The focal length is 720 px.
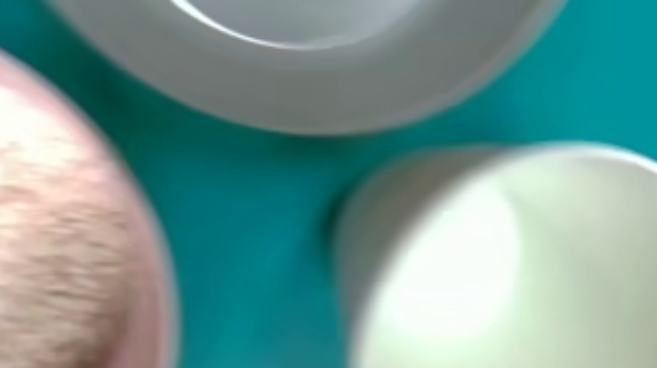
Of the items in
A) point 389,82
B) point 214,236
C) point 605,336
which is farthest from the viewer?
point 214,236

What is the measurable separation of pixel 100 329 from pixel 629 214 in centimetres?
12.9

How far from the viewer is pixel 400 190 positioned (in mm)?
156

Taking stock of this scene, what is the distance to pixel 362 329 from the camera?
0.121m

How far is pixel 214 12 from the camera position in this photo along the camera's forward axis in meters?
0.182

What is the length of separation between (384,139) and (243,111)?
53mm

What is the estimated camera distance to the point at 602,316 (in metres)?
0.154

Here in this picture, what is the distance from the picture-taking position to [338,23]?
0.614ft

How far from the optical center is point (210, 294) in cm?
20.1

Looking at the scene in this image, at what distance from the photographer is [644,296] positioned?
0.470 feet

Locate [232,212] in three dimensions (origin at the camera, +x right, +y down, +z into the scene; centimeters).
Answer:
(-2.5, 0.8, 19.9)

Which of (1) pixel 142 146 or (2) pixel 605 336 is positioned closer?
(2) pixel 605 336

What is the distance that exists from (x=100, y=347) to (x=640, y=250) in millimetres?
132

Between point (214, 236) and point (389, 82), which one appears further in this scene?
point (214, 236)

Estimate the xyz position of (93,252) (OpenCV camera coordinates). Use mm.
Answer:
(-57, 17, 184)

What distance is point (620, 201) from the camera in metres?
0.138

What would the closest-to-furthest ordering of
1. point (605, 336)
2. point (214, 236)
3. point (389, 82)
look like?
point (605, 336) → point (389, 82) → point (214, 236)

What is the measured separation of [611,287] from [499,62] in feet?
0.183

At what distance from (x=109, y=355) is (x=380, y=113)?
3.61 inches

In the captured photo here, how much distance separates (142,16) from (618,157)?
0.351 feet

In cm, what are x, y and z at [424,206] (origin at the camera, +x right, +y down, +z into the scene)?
(1.7, 0.4, 12.3)

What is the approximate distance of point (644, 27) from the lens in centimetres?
20.9
